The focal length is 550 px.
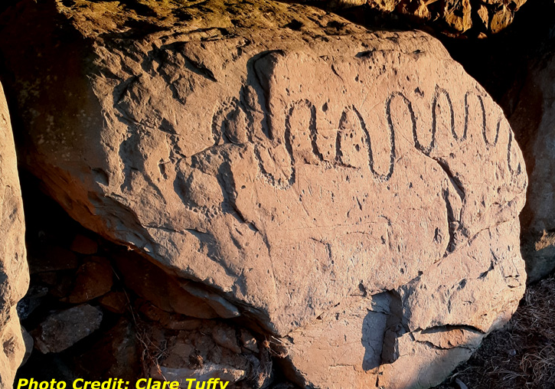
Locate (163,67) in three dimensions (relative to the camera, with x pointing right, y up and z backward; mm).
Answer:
(-324, 360, -1566)

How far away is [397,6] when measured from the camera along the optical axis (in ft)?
8.79

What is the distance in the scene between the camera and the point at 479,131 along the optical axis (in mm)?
2311

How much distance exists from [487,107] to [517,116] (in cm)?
84

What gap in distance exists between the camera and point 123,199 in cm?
151

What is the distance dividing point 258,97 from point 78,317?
3.18 feet

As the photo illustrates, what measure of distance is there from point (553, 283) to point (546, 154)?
2.43ft

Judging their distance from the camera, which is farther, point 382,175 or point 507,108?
point 507,108

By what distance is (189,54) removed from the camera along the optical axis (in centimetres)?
160

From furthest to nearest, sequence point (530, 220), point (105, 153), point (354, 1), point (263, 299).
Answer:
1. point (530, 220)
2. point (354, 1)
3. point (263, 299)
4. point (105, 153)

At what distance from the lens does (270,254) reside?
1.74 meters

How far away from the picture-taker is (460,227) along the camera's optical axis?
223cm

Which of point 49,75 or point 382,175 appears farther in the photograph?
point 382,175

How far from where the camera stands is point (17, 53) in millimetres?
1540

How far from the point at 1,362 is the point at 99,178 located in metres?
0.50

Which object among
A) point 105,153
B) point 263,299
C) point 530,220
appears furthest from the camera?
point 530,220

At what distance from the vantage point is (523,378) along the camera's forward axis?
253 cm

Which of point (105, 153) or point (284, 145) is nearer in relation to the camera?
point (105, 153)

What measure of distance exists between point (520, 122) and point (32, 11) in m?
2.51

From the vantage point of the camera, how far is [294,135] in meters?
1.78

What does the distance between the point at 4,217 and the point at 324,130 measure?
1.01 m

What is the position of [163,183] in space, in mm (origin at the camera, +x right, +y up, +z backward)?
(-321, 31, -1552)

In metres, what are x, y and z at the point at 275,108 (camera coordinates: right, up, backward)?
(-0.01, 0.27, -1.74)
